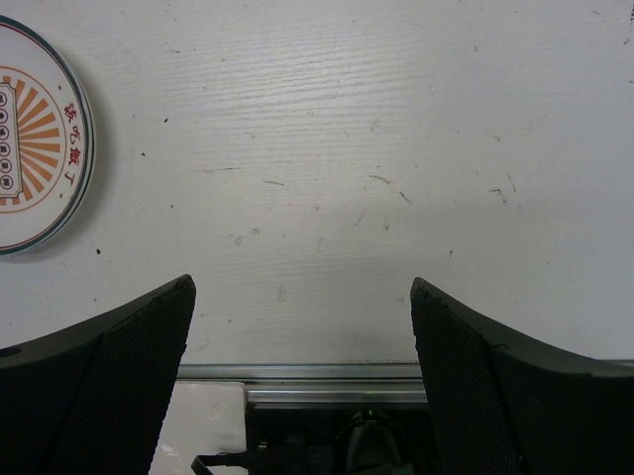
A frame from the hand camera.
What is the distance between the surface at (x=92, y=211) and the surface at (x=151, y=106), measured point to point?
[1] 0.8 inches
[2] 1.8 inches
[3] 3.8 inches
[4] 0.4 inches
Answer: 3
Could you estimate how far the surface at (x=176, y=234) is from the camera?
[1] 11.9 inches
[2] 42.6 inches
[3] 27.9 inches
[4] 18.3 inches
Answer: 1
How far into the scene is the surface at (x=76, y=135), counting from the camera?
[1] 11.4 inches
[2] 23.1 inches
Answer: 1
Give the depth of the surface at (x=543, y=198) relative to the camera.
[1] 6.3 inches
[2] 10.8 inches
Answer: 2
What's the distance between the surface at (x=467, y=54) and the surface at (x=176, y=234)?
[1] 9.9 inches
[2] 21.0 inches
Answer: 1
